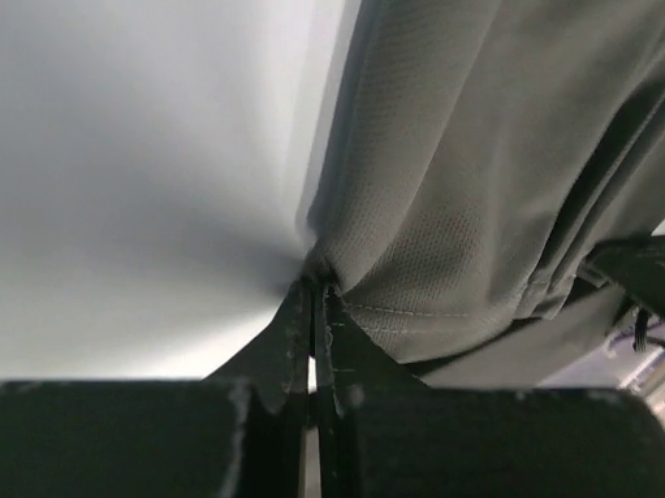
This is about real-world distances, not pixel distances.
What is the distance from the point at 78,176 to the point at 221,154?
0.03m

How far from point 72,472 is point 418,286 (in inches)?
6.31

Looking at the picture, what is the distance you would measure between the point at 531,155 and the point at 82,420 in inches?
7.11

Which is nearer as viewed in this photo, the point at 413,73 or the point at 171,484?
the point at 171,484

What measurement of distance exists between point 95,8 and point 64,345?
7.7 cm

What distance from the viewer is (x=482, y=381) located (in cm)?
32.8

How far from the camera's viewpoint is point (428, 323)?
206 mm

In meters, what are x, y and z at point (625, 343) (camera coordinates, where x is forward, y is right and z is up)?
(0.512, 0.291, -0.094)

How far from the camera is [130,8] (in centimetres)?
7.6

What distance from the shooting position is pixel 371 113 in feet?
0.40

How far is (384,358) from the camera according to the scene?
0.09 meters

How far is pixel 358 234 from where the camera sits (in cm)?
14.3

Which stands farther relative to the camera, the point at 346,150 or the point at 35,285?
the point at 346,150

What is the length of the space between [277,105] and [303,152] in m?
0.02

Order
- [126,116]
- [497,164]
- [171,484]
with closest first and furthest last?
[171,484], [126,116], [497,164]

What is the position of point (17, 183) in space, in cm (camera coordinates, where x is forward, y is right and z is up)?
(8.6, -5.6, 1.2)

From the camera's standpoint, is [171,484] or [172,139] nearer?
[171,484]

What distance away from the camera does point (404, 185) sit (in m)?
0.14

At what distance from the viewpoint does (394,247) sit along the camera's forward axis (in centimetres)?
16.9

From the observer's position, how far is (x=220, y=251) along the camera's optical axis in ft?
0.41

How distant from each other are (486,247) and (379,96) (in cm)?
9.4

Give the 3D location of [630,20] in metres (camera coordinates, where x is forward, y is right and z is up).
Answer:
(0.165, 0.098, 0.075)

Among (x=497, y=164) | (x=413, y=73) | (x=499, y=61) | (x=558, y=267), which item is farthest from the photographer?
(x=558, y=267)
